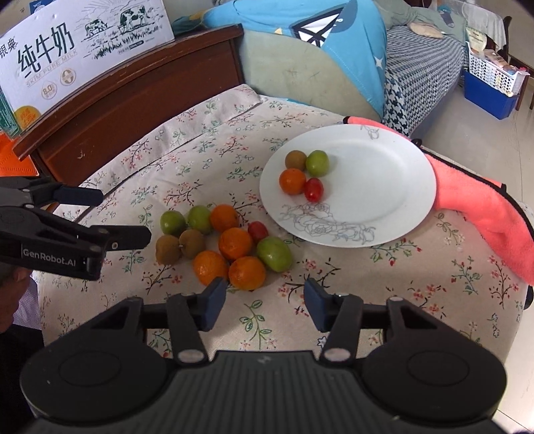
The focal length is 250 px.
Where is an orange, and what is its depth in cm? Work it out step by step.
Location: (247, 273)
Edge pixels: (228, 273), (265, 273)
Apparent span = 265 - 228 = 37 px
Real span ≈ 3.1 cm
Distance = focal length * real span / apparent span = 250 * 3.1 / 37 = 20.9 cm
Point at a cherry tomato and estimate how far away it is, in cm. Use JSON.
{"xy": [314, 189], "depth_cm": 25.8}
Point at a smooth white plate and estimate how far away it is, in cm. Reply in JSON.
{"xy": [379, 183], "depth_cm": 26.2}
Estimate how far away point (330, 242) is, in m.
0.22
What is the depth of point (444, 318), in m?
0.16
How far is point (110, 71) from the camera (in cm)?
30.7
